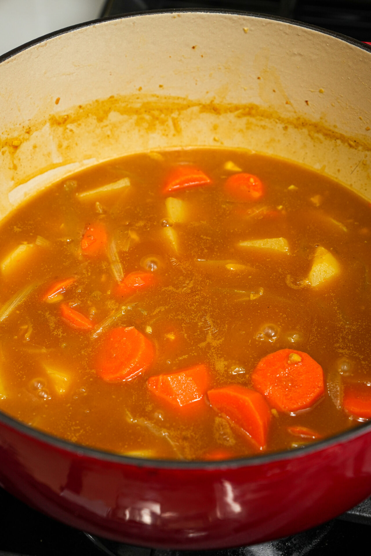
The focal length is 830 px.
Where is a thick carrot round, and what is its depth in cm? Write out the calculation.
Location: (288, 380)
Endpoints: (254, 370), (323, 389)
Size in pixels = √((323 - 254)² + (389 - 370)²) = 72 px
True size ≈ 3.7 cm
Depth = focal length · true size / size in pixels = 830 · 3.7 / 72 = 42.7 cm
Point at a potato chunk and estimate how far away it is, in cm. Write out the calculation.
Location: (104, 189)
Endpoints: (77, 198), (129, 180)
Size in pixels = √((129 - 77)² + (198 - 180)²) = 55 px
True size ≈ 3.6 cm
Depth = focal length · true size / size in pixels = 830 · 3.6 / 55 = 54.3 cm
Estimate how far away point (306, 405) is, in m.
0.42
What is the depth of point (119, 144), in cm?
58.1
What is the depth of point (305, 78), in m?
0.55
